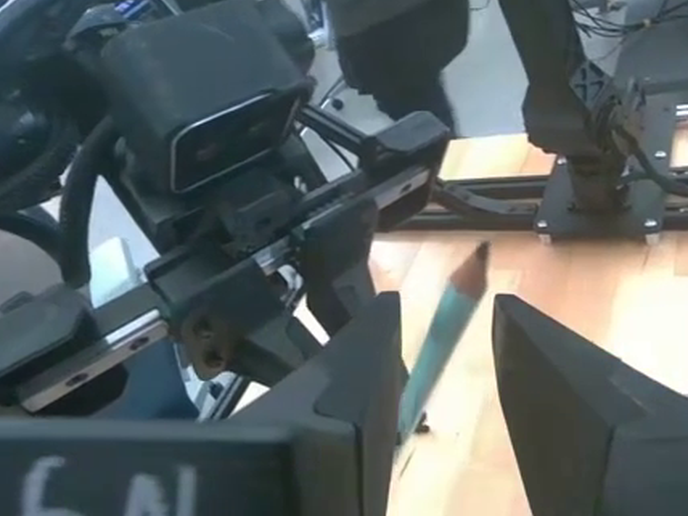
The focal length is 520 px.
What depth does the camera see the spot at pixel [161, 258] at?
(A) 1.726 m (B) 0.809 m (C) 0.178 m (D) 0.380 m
(C)
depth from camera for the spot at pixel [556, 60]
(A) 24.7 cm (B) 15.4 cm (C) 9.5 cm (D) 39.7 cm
(D)
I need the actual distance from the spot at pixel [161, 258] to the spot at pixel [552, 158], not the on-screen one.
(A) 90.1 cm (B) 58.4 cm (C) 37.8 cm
(B)
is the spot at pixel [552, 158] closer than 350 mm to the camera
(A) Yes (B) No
(B)
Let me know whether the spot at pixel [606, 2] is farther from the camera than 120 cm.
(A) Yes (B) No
(A)
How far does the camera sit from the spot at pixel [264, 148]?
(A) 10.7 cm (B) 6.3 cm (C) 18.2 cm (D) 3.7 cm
(C)
